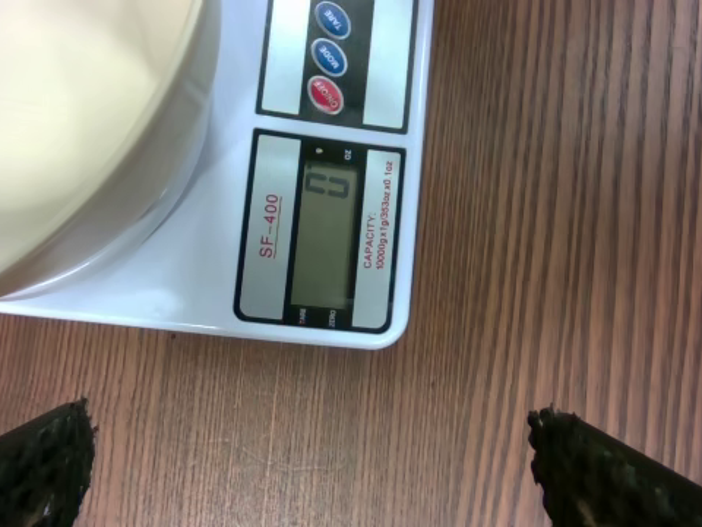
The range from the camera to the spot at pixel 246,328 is 160 mm.
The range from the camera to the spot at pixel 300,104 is 168 mm.
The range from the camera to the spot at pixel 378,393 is 182 mm.
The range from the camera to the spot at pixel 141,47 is 158 mm.
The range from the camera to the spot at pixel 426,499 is 180 mm.
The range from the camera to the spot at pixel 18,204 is 152 mm.
